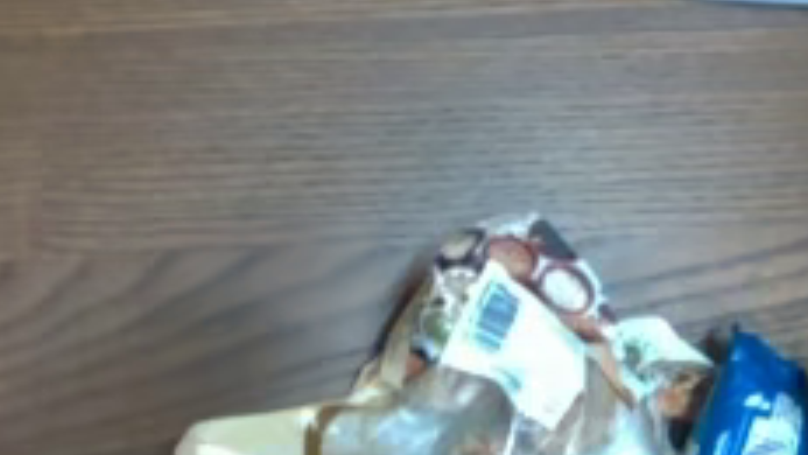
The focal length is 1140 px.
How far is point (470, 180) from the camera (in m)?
0.45
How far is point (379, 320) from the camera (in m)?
0.44
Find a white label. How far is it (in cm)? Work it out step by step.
Pixel: (512, 348)
Endpoints: (465, 311), (582, 387)
Apparent size = sqrt((582 - 465)^2 + (387 - 311)^2) = 140 px
Actual size ≈ 4.9 cm
Depth = focal length * actual size / apparent size = 1140 * 4.9 / 140 = 39.9 cm
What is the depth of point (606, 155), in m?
0.45
